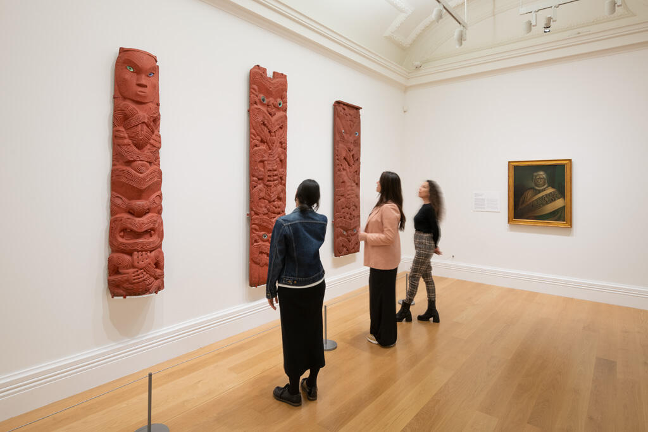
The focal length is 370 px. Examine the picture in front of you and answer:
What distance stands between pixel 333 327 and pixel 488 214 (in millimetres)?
4117

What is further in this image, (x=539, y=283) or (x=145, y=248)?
(x=539, y=283)

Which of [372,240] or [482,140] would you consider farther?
[482,140]

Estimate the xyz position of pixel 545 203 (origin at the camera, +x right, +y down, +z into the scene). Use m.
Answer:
(3.85, -0.22, 6.41)

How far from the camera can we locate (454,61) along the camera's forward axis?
738 cm

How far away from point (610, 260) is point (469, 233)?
7.32ft

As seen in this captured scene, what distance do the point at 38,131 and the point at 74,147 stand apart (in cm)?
26

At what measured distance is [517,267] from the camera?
6.76 meters

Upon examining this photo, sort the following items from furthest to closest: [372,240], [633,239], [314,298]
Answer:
[633,239] > [372,240] > [314,298]

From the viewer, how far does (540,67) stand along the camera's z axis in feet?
21.2

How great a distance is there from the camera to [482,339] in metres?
4.36

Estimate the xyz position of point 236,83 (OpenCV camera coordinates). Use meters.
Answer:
(-1.04, -1.59, 4.41)

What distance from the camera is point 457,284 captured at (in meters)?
7.00

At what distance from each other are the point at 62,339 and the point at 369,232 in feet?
9.71

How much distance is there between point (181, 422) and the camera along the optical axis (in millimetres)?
2779

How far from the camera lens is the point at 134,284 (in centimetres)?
332

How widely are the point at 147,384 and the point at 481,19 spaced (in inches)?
313

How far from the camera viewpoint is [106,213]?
11.0 ft

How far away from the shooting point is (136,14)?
351 centimetres

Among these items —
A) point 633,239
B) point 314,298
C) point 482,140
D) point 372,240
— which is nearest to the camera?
point 314,298

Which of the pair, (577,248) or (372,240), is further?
(577,248)

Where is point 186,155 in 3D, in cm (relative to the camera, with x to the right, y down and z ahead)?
(-147, -64, 395)

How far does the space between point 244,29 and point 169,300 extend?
329cm
